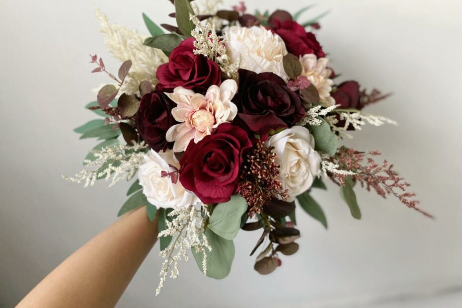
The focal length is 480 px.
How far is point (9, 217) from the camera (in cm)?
81.7
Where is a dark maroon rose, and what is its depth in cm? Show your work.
Location: (215, 164)
Endpoints: (196, 194), (237, 126)
Size in the image = √((237 - 196)² + (194 - 126)²) = 79 px
Physical size ≈ 8.6 cm
Depth = focal length × physical size / size in the image = 480 × 8.6 / 79 = 52.3 cm
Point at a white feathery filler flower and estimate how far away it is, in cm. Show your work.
Location: (131, 51)
Endpoints: (96, 8), (154, 83)
Size in the image = √((154 - 96)² + (83 - 8)²) = 95 px
Physical size ≈ 12.0 cm
Depth = focal length × physical size / size in the image = 480 × 12.0 / 95 = 60.6 cm
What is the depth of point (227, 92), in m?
0.53
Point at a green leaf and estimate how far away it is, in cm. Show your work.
Location: (216, 256)
Endpoints: (216, 234), (216, 278)
Size in the image = 278 - 234 = 44 px
Physical size ≈ 5.2 cm
Depth = focal length × physical size / size in the image = 480 × 5.2 / 44 = 56.7 cm
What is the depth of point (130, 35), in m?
0.61
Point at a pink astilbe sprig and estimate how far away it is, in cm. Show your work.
Location: (373, 176)
Endpoints: (335, 155), (432, 216)
Size in the image = √((432 - 335)² + (216 - 155)²) = 115 px
Physical size ≈ 13.8 cm
Depth = focal length × physical size / size in the image = 480 × 13.8 / 115 = 57.6 cm
